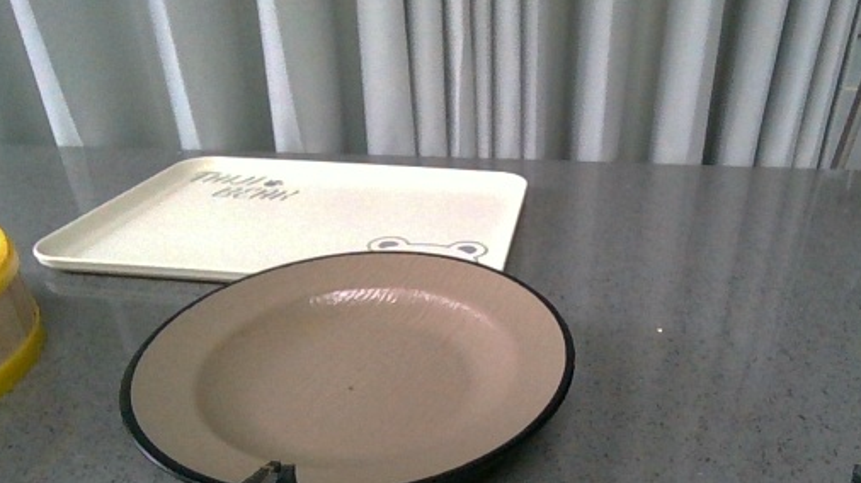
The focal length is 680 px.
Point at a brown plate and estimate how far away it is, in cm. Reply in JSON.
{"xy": [385, 373], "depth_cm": 38.4}
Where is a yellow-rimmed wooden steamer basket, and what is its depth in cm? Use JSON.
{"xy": [2, 335], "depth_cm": 38.5}
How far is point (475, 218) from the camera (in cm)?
63.2
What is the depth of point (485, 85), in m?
0.769
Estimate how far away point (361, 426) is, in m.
0.347
